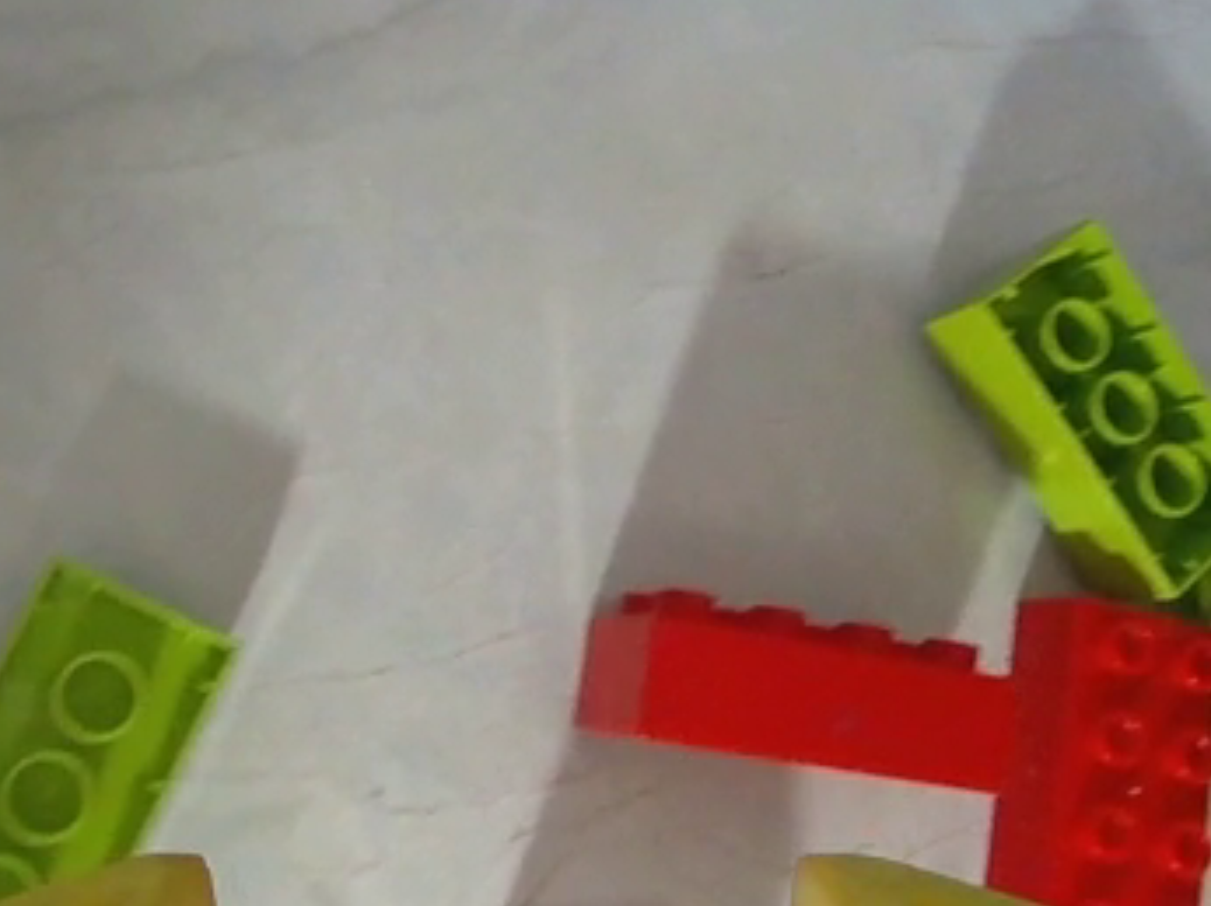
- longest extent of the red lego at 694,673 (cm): 6.8
